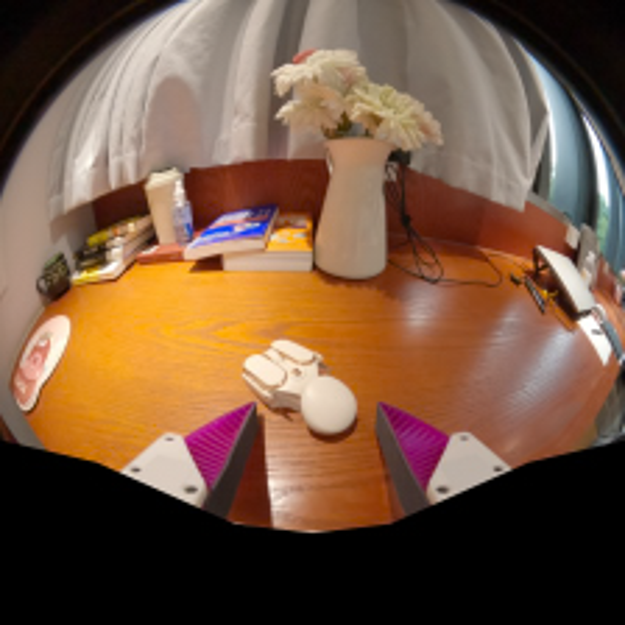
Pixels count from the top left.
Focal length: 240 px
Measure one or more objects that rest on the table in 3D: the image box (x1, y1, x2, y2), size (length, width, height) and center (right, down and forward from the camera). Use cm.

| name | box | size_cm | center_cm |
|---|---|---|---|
| white plastic gadget | [243, 340, 357, 435] | [10.3, 5.8, 3.4] | [-0.9, 6.5, 20.2] |

